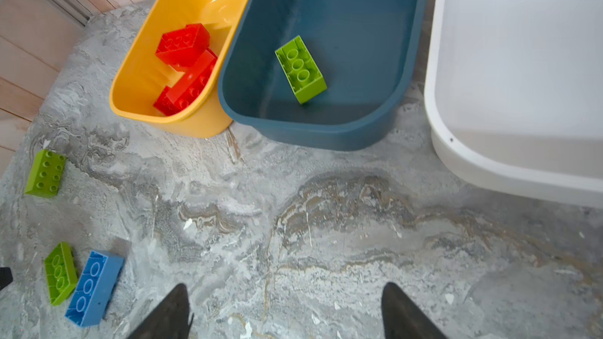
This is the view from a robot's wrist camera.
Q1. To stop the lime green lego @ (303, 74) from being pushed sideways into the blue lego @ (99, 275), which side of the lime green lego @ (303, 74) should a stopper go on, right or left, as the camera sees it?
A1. left

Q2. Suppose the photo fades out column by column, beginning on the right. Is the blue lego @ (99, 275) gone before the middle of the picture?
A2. no

